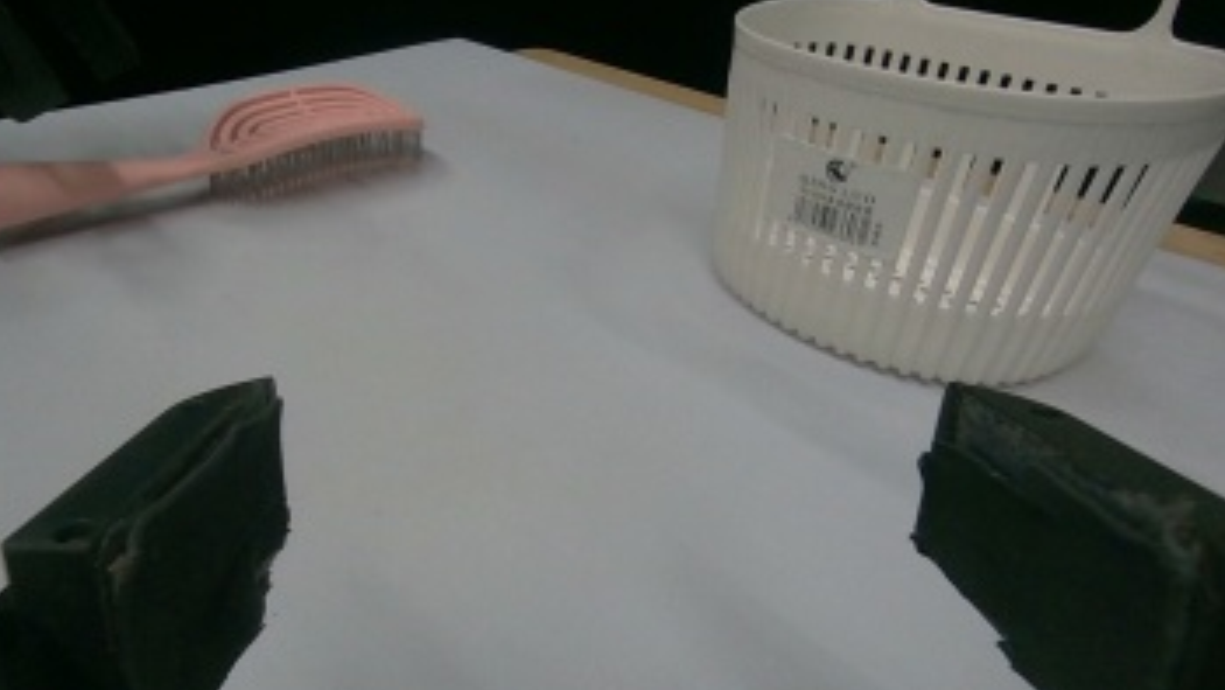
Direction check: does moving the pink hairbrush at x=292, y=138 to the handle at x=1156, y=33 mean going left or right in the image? right
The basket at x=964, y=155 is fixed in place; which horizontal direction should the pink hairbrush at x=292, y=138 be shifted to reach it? right
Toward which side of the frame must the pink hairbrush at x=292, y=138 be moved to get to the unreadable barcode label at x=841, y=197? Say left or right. right
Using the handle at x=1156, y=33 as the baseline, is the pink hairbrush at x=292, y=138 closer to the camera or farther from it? farther
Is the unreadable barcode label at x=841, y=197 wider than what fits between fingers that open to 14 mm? yes
